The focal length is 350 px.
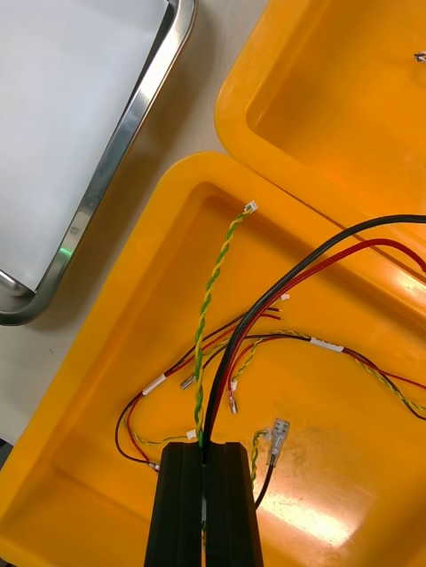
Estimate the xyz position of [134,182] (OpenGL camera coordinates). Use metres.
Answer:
(-0.050, 0.070, -0.245)

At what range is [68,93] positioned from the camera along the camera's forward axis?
23.0 centimetres

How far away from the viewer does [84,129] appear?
0.234 meters

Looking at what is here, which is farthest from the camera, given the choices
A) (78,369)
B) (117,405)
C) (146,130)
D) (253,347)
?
(117,405)

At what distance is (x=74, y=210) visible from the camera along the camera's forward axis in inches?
9.72

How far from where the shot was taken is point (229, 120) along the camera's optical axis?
168 millimetres

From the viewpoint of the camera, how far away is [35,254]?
0.843ft

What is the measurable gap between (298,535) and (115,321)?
0.254 meters

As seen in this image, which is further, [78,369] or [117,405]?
[117,405]

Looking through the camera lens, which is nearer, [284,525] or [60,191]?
[60,191]

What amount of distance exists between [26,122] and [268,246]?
18.7 centimetres

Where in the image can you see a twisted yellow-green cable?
(212, 283)

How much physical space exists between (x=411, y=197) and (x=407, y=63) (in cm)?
8.1

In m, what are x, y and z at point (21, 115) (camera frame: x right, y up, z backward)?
(-0.125, 0.114, -0.236)

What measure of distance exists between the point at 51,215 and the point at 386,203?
0.757ft

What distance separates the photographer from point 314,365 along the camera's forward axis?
0.853 ft

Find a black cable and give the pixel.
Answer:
[260, 303]

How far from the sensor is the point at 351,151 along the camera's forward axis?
0.743 feet

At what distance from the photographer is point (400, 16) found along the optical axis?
20.7 centimetres
